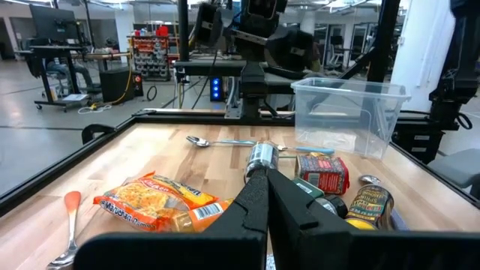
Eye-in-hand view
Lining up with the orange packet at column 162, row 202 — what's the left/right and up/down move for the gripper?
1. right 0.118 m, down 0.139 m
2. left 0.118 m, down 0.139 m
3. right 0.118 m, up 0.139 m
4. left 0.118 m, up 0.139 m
2
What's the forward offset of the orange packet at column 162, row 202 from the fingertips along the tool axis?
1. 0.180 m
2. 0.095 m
1
